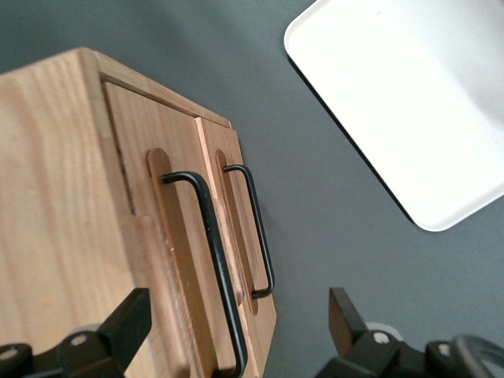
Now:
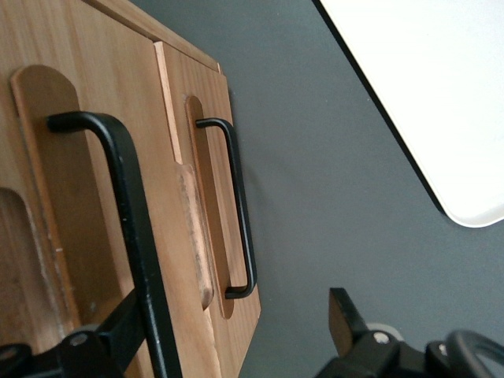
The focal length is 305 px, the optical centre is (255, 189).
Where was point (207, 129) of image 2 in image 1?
[230, 173]
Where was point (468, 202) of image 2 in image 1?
[430, 213]
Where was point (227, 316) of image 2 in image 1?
[254, 313]
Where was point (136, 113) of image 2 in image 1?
[191, 168]
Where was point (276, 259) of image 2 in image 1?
[285, 272]
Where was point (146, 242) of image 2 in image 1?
[218, 243]
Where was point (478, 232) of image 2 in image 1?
[441, 234]
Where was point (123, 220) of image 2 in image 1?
[207, 229]
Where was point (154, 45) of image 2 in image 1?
[195, 119]
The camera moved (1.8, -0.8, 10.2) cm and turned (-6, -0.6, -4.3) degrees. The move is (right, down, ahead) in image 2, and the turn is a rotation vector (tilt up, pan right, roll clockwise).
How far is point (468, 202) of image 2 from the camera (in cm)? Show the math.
Same point in image 1: (430, 213)
Lens distortion: small
Corrected for the turn = (430, 213) rotated by (6, 0.6, 4.3) degrees = (432, 194)
Parallax in x = 432 − 468 = -36 px
Pixels from centre = 432 − 255 = 177 px
Depth = (focal length × move right − pixels from centre × move ahead) ÷ parallax = (305 × 1.8 − 177 × 10.2) ÷ (-36) = (549 − 1805.4) ÷ (-36) = -1256.4 ÷ (-36) = 34.9 cm
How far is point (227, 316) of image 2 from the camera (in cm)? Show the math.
Same point in image 1: (254, 313)
Lens distortion: small
Corrected for the turn = (254, 313) rotated by (6, 0.6, 4.3) degrees = (249, 277)
Parallax in y = 277 − 316 = -39 px
Pixels from centre = 277 − 189 = 88 px
Depth = (focal length × move down − pixels from centre × move ahead) ÷ parallax = (305 × (-0.8) − 88 × 10.2) ÷ (-39) = (-244 − 897.6) ÷ (-39) = -1141.6 ÷ (-39) = 29.3 cm
